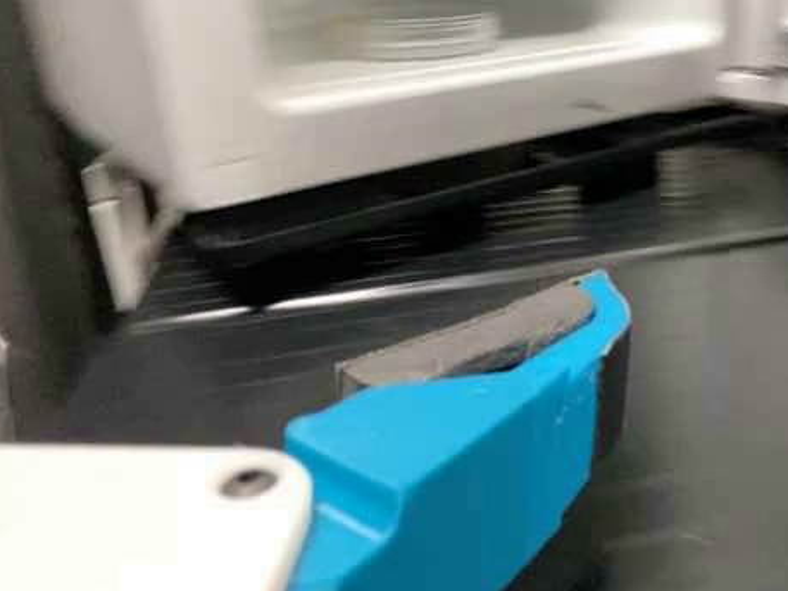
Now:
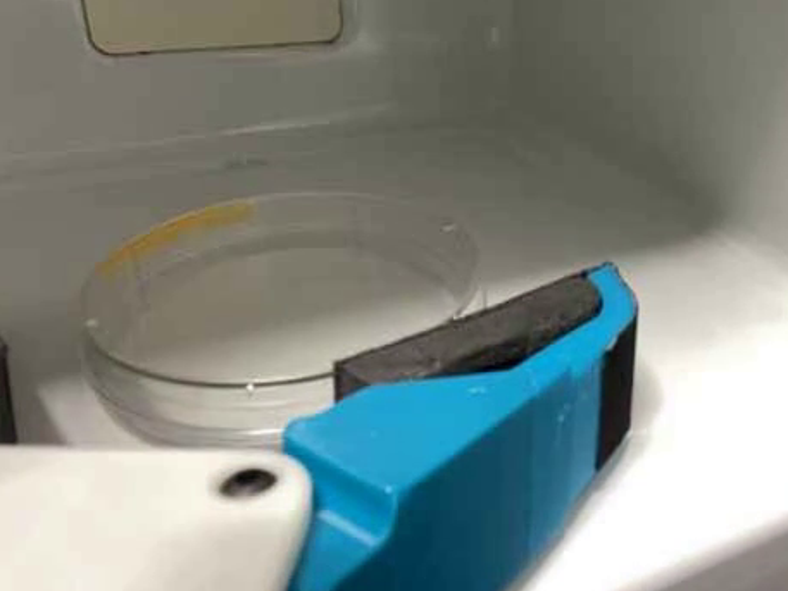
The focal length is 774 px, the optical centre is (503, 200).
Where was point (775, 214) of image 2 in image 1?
[616, 2]
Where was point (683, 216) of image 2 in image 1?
[574, 23]
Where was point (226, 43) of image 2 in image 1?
out of view
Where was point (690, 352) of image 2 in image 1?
[584, 42]
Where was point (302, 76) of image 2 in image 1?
out of view
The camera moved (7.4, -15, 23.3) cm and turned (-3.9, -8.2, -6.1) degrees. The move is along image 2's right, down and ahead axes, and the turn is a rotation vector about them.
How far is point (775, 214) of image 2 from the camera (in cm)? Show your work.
Match in image 1: (616, 2)
Lens distortion: small
Corrected for the turn = (616, 2) rotated by (3.9, 8.2, 6.1) degrees = (760, -43)
Parallax in y = -43 - 214 = -257 px
Pixels from centre = -43 - 200 = -243 px
Depth = (focal length × move down - pixels from centre × move ahead) / parallax = (774 × (-15) - (-243) × 23.3) / (-257) = (-11610 - (-5661.9)) / (-257) = -5948.1 / (-257) = 23.1 cm
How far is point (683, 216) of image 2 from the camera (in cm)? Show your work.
Match in image 1: (574, 23)
Lens distortion: small
Corrected for the turn = (574, 23) rotated by (3.9, 8.2, 6.1) degrees = (713, -24)
Parallax in y = -24 - 216 = -240 px
Pixels from centre = -24 - 200 = -224 px
Depth = (focal length × move down - pixels from centre × move ahead) / parallax = (774 × (-15) - (-224) × 23.3) / (-240) = (-11610 - (-5219.2)) / (-240) = -6390.8 / (-240) = 26.6 cm
